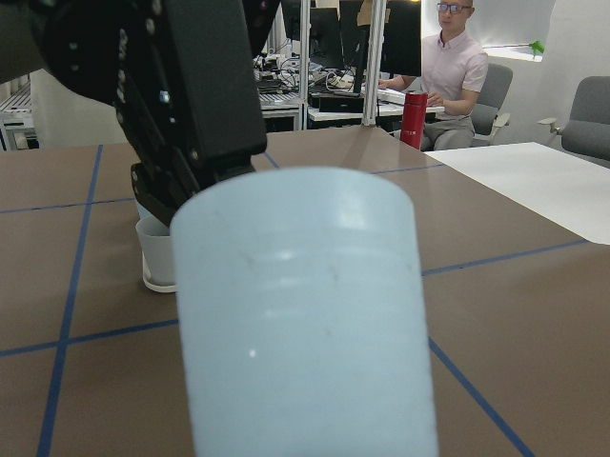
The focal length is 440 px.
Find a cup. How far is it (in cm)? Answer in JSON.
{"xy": [303, 333], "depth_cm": 11.9}
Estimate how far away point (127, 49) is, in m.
0.20
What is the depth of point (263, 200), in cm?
12.6
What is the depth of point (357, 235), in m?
0.13
